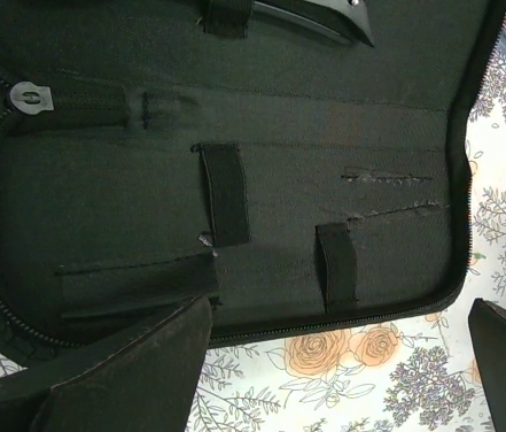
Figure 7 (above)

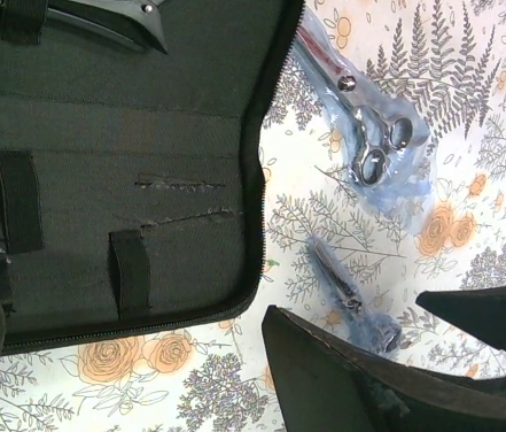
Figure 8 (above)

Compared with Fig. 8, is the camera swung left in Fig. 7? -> yes
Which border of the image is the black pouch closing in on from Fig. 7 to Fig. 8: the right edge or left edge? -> left edge
